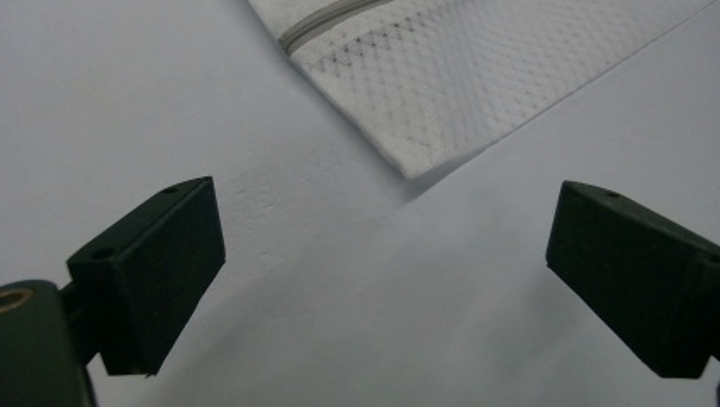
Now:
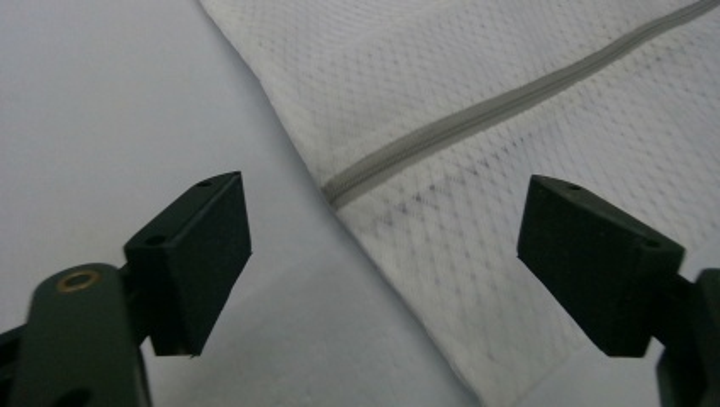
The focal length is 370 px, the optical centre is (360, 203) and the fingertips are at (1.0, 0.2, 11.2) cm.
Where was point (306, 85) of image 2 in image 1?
out of view
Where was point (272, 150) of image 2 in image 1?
[238, 21]
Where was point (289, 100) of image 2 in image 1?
out of view
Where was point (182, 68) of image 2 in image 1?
out of view
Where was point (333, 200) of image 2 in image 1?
[287, 48]
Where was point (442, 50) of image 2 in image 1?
out of view
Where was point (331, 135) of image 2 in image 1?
[286, 0]
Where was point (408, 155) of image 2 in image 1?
[350, 9]
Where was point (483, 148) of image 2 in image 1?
[417, 4]
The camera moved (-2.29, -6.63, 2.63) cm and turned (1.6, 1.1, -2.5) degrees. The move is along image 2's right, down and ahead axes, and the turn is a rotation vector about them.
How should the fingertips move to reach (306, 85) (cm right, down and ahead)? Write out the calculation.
Same point in image 1: out of view, so can't triangulate
Depth ≈ 16.6 cm
Right of the camera = (x - centre x) × depth / focal length = (306 - 360) × 16.6 / 370 = -2.4 cm
Down from the camera = (y - centre y) × depth / focal length = (85 - 203) × 16.6 / 370 = -5.3 cm
From the fingertips = (right, down, depth) - fingertips = (-2.4, -5.3, 16.6) - (1.0, 0.2, 11.2) = (-3.4, -5.5, 5.4) cm
Would closing now pinch that exact spot? no
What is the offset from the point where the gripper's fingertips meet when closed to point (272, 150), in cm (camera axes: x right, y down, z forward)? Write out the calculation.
Same point in image 1: (238, 21)
Lens distortion: small
Without the rotation = (238, 21) rotated by (-1.6, -1.1, 2.5) degrees = (240, 27)
Disparity in y = 27 - 150 = -123 px
Pixels from centre = 27 - 203 = -176 px
Depth = (focal length × move down - pixels from centre × move ahead) / disparity = (370 × (-6.63) - (-176) × 2.63) / (-123) = (-2453.1 - (-462.88)) / (-123) = -1990.22 / (-123) = 16.2 cm
Right of the camera = (x - centre x) × depth / focal length = (272 - 360) × 16.2 / 370 = -3.9 cm
Down from the camera = (y - centre y) × depth / focal length = (150 - 203) × 16.2 / 370 = -2.3 cm
From the fingertips = (right, down, depth) - fingertips = (-3.9, -2.3, 16.2) - (1.0, 0.2, 11.2) = (-4.9, -2.5, 5.0) cm
Would closing now pinch that exact spot? no
